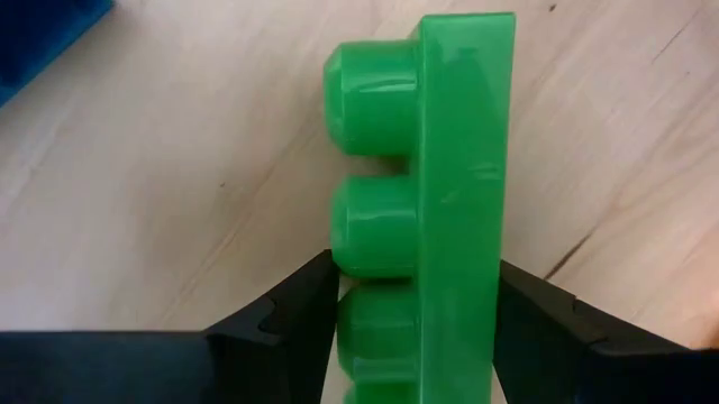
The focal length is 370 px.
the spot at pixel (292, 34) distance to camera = 0.10 metres
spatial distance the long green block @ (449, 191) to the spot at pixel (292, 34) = 0.06 metres
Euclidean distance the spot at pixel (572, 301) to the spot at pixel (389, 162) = 0.06 metres
